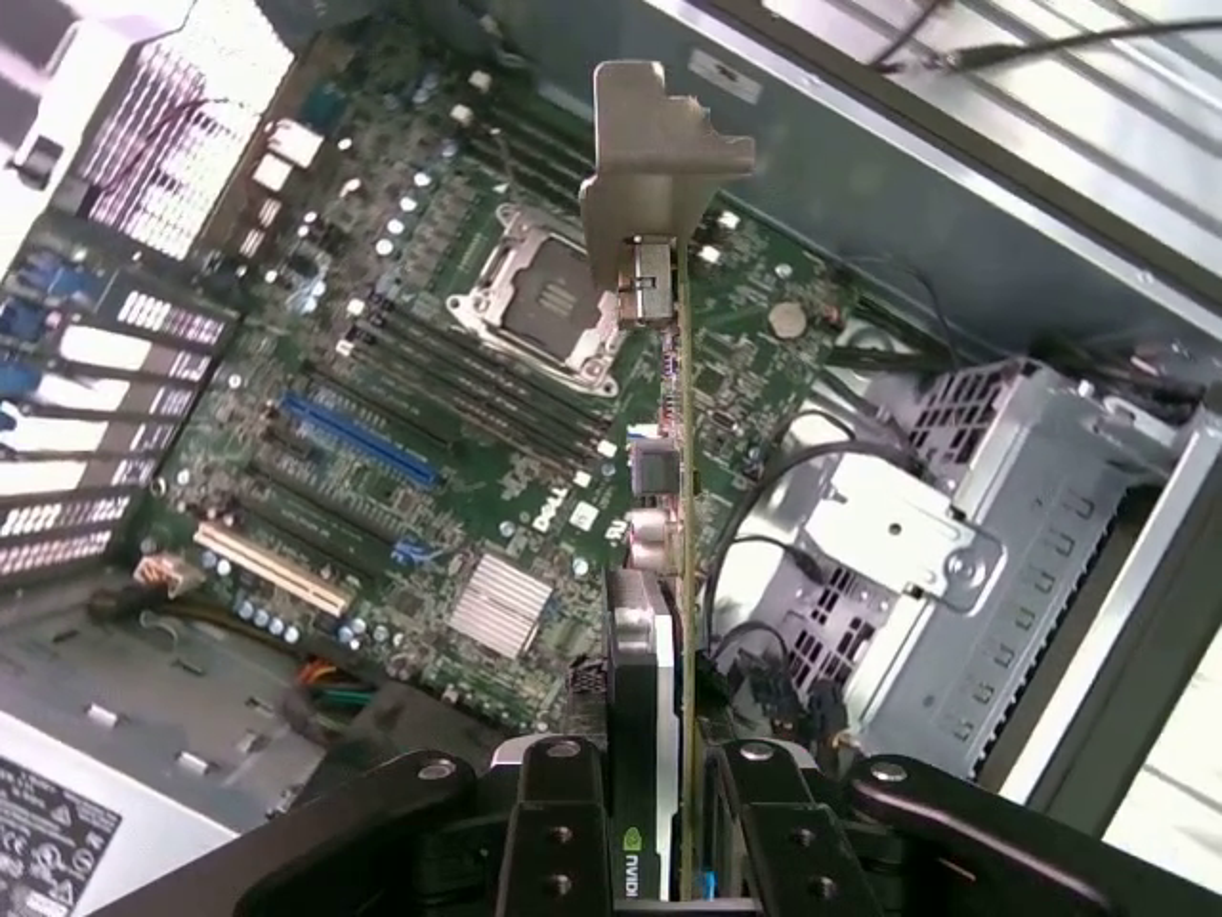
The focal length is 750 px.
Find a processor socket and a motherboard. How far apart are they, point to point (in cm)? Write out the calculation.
Processor socket: pixel (537, 306), depth ≈ 40.2 cm
Motherboard: pixel (396, 476), depth ≈ 40.5 cm
Gap across the image ≈ 11.9 cm
Depth gap = 40.5 − 40.2 = 0.3 cm
Straight-line distance = √(gap across the image² + depth gap²) = √(11.9² + 0.3²) = 11.9 cm
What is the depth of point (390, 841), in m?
0.09
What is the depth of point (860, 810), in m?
0.10
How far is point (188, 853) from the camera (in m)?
0.26
